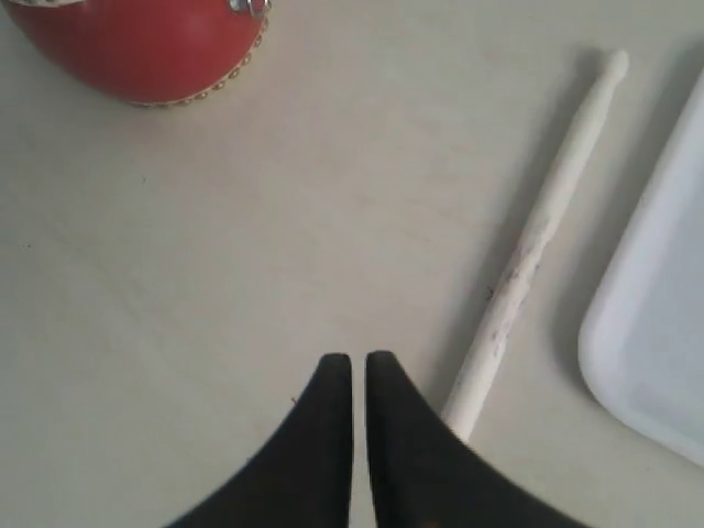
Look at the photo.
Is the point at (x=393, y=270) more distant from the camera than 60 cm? Nope.
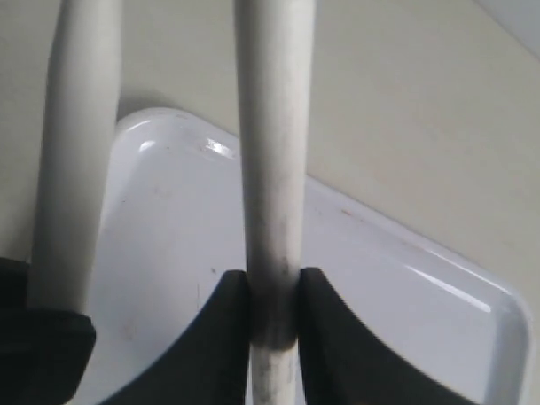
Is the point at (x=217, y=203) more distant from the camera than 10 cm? Yep.
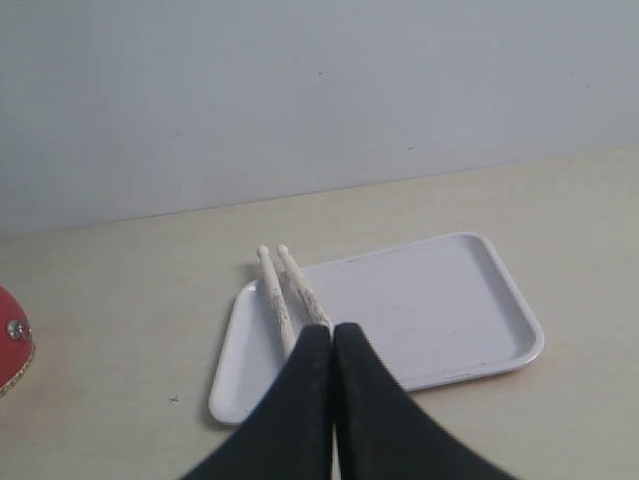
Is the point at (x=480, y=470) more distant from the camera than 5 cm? Yep.
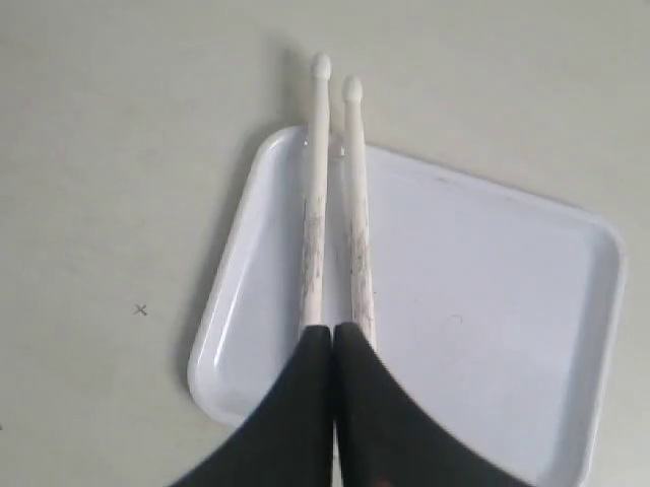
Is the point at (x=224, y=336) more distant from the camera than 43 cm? Nope.
